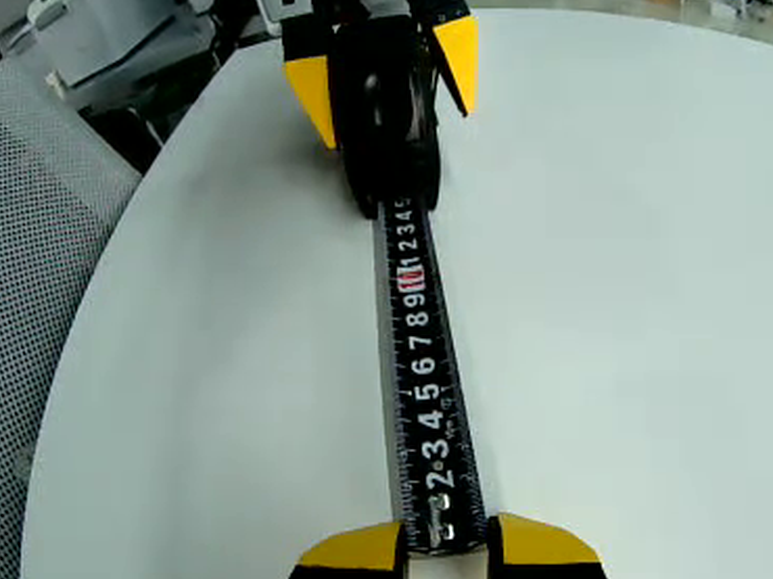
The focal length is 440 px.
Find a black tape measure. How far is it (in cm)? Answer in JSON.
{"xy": [441, 511], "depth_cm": 10.9}
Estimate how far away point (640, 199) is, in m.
0.202
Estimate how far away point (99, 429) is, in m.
0.140
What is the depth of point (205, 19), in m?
0.888
